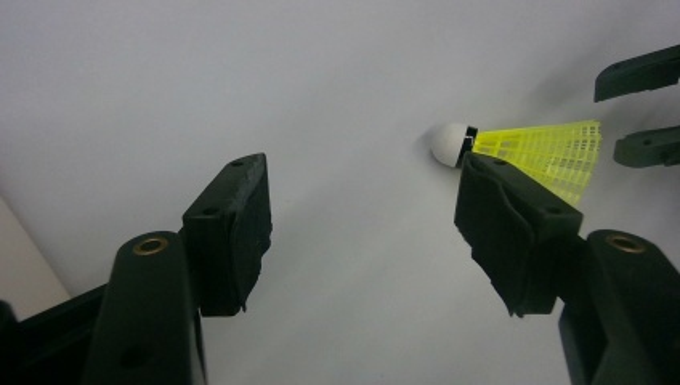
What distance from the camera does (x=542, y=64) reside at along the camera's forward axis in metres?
0.261

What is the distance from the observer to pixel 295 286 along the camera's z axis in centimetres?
19.0

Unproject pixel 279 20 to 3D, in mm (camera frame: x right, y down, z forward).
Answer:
(-42, -121, 242)

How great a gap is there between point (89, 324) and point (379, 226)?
6.17 inches

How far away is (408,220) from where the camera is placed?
210mm

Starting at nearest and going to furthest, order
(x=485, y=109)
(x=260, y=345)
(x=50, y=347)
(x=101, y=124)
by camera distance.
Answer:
(x=50, y=347) < (x=260, y=345) < (x=101, y=124) < (x=485, y=109)

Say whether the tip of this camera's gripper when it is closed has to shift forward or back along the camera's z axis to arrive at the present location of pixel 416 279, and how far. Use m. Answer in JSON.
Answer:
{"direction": "forward", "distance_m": 0.092}

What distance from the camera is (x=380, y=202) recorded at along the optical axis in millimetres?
211

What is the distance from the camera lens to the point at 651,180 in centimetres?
24.3

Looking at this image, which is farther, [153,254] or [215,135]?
[215,135]

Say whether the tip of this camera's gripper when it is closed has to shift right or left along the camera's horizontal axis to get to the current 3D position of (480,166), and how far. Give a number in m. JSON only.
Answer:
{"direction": "right", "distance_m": 0.035}

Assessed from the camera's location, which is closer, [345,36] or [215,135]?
[215,135]

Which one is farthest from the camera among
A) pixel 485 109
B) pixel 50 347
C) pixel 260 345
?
pixel 485 109

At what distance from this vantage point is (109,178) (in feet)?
0.636

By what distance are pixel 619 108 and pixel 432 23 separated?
0.154 metres

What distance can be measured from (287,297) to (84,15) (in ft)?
0.729

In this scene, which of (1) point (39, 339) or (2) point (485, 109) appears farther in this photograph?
(2) point (485, 109)

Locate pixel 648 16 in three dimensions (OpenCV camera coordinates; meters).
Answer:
(0.259, -0.148, 0.292)

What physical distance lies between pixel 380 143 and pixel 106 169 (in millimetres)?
161

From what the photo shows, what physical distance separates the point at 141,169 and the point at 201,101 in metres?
0.054

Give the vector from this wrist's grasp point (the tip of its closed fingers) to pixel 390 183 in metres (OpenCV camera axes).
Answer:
(0.026, -0.001, 0.108)

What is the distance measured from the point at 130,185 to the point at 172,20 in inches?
4.61

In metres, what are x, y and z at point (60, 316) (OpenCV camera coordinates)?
(-0.053, 0.023, 0.065)

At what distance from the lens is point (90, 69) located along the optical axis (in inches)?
8.35

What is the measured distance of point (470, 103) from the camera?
0.242 metres

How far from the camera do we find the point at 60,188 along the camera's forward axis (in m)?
0.189

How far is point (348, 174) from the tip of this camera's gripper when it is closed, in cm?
10.7
